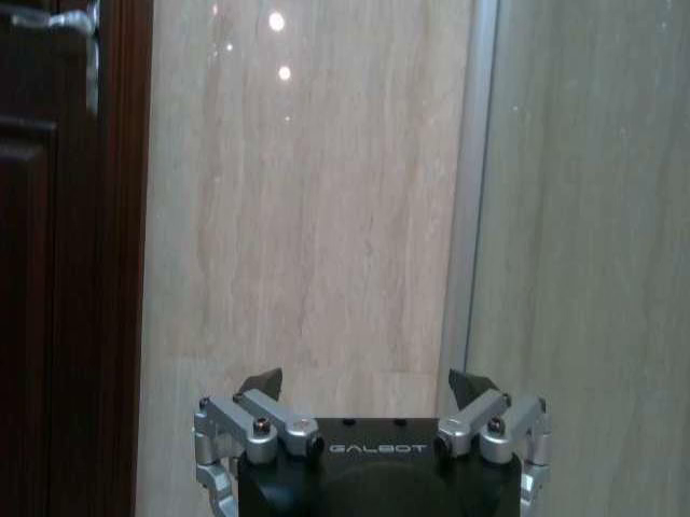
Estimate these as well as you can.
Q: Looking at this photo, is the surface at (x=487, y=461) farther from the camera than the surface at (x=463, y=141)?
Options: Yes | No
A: No
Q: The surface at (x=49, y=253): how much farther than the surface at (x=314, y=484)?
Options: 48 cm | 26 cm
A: 48 cm
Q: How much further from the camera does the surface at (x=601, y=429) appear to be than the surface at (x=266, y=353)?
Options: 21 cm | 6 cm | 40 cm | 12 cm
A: 12 cm
